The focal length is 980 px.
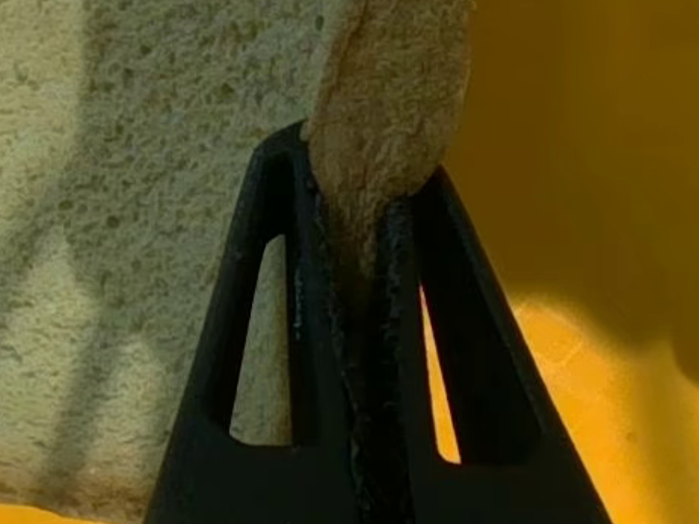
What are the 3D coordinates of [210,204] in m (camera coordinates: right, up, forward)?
(-0.021, 0.009, 0.145)

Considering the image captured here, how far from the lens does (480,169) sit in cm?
18.2

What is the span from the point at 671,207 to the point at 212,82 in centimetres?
9.0

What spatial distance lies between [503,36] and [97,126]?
0.073m

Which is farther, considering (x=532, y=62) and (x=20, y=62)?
(x=532, y=62)

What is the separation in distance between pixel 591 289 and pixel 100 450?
9.6 cm

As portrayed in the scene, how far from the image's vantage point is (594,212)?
183mm

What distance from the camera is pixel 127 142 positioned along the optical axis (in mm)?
146

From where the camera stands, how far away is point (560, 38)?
17.0 cm

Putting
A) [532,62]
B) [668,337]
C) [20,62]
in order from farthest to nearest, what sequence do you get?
[668,337], [532,62], [20,62]

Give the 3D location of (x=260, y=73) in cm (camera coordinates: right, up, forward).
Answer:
(-1.3, 2.7, 13.7)

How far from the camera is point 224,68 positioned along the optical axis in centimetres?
13.8

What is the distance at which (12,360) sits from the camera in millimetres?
165

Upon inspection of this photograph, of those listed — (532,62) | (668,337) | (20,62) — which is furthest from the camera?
(668,337)

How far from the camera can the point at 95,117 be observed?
146 mm

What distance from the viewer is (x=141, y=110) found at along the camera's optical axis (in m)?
0.144

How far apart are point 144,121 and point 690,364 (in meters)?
0.117

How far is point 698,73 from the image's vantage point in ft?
0.561

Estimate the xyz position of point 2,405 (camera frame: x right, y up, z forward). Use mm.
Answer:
(-62, -26, 169)

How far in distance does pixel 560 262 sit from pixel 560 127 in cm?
2.6

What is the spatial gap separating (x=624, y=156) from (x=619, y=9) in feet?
0.087
